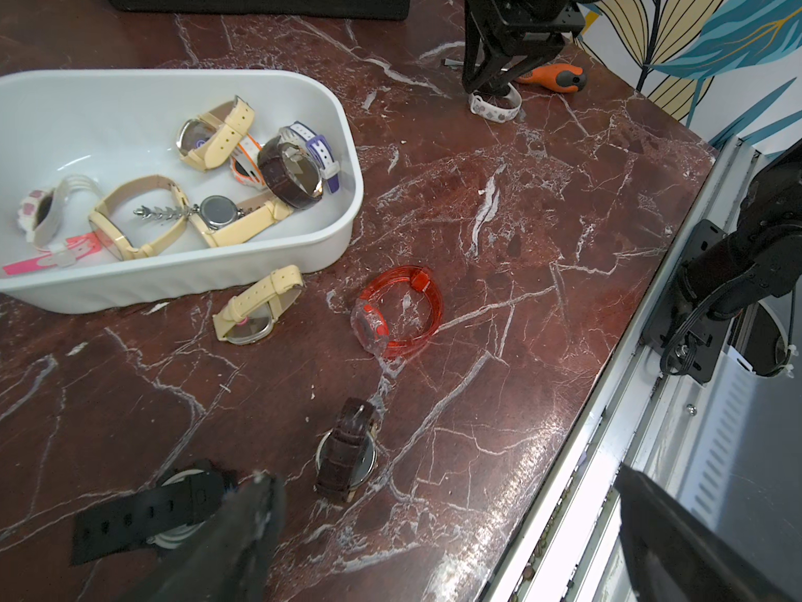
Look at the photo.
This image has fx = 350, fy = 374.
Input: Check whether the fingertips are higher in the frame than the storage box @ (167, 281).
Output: No.
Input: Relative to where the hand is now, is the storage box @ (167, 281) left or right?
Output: left
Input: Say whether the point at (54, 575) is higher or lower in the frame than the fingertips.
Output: In the frame, the point at (54, 575) appears lower than the fingertips.
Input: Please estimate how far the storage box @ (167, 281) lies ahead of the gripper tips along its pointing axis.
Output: About 6.0 inches, forward only.
